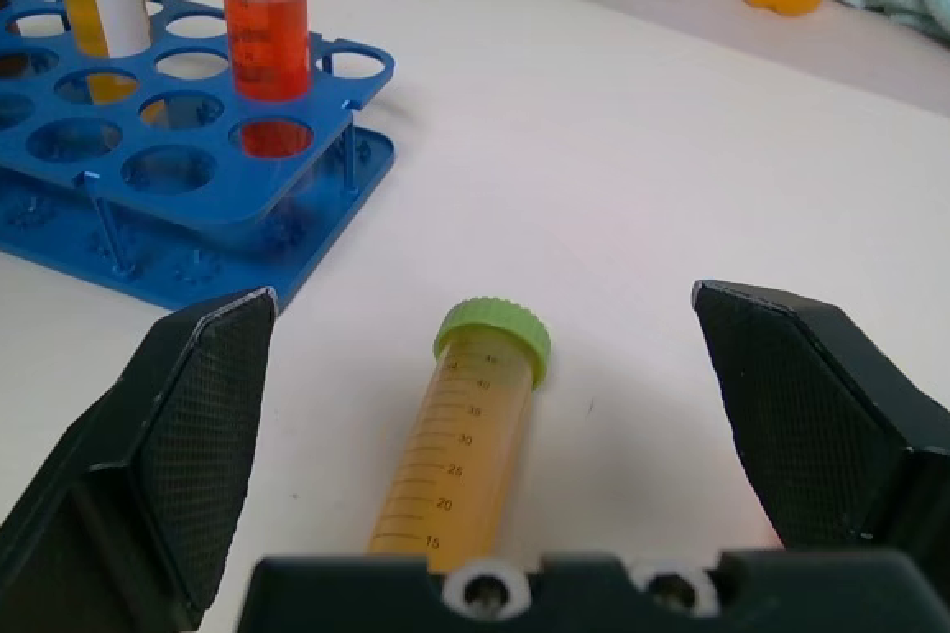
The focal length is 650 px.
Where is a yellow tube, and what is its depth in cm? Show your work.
Position in the image: (464, 431)
Endpoints: (416, 419), (520, 453)
Apparent size = sqrt((520 - 416)^2 + (453 - 419)^2) = 109 px
Physical size: about 3.0 cm
Distance = focal length * physical size / apparent size = 650 * 3.0 / 109 = 17.9 cm
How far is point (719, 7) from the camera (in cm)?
51.7
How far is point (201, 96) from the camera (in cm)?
23.1
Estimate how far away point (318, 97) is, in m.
0.24
